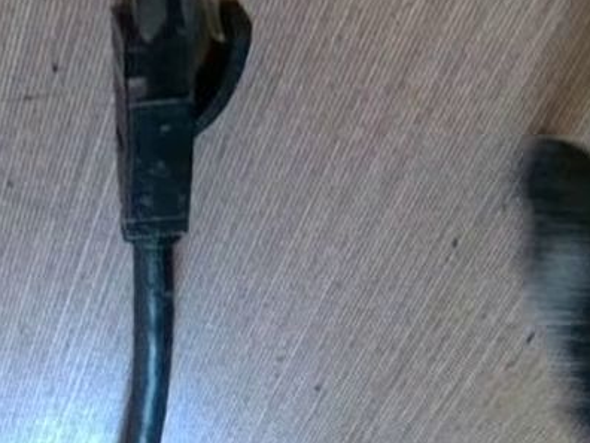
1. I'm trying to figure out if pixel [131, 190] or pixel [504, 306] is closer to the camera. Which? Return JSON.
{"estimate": "pixel [131, 190]"}
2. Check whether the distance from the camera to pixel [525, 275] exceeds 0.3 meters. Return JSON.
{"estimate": false}
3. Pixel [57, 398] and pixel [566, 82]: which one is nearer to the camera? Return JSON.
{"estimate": "pixel [566, 82]"}
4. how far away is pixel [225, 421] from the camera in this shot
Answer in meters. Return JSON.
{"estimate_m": 0.153}
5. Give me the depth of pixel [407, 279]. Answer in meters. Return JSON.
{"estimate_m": 0.141}
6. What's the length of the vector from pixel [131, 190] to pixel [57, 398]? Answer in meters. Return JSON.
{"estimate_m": 0.048}
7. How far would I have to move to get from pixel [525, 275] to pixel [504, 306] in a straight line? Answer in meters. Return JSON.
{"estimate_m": 0.006}
